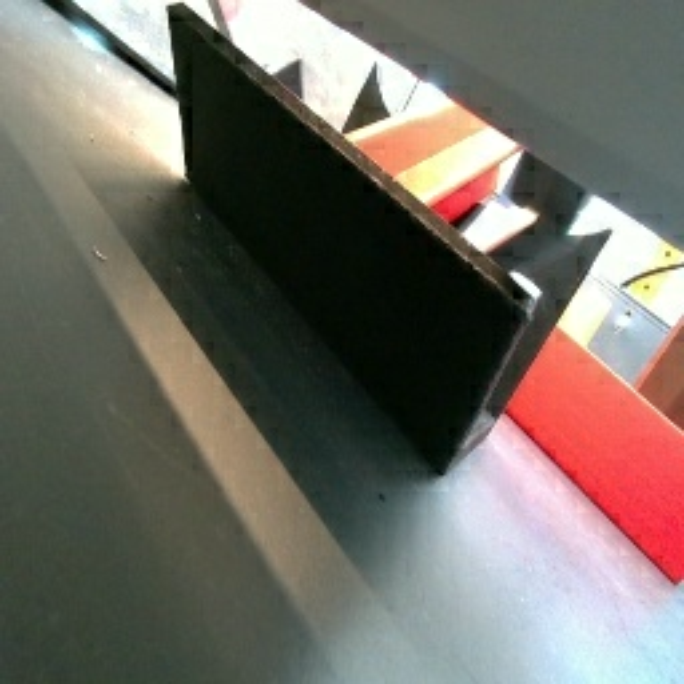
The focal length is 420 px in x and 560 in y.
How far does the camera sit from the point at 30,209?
69mm

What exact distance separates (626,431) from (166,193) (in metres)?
0.243

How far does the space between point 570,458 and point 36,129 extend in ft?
0.866

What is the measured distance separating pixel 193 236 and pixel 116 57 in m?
0.214

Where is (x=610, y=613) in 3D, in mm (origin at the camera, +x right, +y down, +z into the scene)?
(75, 55, 112)

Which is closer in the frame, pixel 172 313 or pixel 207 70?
pixel 172 313

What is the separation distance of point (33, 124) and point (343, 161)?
0.073 metres

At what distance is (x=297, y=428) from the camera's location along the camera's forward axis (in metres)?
0.075

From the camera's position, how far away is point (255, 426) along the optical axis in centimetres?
6.6

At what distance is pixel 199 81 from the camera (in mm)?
125

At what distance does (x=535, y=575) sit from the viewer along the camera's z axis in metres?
0.097

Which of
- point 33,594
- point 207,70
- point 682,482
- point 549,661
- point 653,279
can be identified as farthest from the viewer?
point 653,279

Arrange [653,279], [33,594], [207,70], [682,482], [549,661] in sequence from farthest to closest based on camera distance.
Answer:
[653,279] > [682,482] > [207,70] > [549,661] > [33,594]

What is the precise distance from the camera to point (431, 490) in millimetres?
95

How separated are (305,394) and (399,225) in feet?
0.112

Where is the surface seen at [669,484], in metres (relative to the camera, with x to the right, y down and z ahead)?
(0.175, 0.056, 0.215)

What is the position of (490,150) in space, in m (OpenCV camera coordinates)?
(0.065, -0.060, 0.172)

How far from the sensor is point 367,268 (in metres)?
0.102

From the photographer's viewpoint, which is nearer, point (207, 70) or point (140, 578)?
point (140, 578)

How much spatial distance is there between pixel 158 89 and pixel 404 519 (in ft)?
0.990

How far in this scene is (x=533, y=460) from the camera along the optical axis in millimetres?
200

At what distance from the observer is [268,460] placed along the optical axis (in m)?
0.062

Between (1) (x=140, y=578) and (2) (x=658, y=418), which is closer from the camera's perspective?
(1) (x=140, y=578)
